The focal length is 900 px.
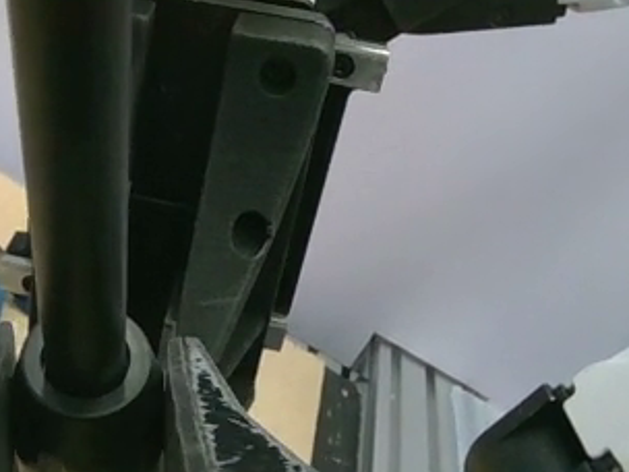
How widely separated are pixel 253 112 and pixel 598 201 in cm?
52.7

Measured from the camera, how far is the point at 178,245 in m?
0.199

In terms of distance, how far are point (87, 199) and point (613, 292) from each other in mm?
647

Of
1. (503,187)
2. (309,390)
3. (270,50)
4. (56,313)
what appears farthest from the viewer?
(503,187)

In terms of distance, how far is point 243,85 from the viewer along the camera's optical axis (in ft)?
0.607

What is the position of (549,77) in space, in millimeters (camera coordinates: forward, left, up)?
(640, -154, 108)

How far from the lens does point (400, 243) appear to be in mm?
694

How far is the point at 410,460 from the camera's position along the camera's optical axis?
607 mm

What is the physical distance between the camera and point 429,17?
262 mm

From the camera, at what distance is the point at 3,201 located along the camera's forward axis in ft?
1.969

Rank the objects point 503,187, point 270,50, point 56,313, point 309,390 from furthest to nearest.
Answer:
point 503,187
point 309,390
point 270,50
point 56,313

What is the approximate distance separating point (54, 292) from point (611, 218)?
61.7cm

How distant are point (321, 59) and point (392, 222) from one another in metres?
0.507

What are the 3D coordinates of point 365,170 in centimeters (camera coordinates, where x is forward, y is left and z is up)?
(67.6, -3.4, 4.8)

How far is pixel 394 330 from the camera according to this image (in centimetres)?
72.3

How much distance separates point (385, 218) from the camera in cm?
68.9

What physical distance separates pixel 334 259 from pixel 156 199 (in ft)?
1.672

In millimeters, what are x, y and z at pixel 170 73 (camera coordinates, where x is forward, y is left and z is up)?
(193, 32, 36)

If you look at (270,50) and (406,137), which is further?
(406,137)

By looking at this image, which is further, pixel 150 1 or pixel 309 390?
pixel 309 390

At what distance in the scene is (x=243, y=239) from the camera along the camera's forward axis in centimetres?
19.4
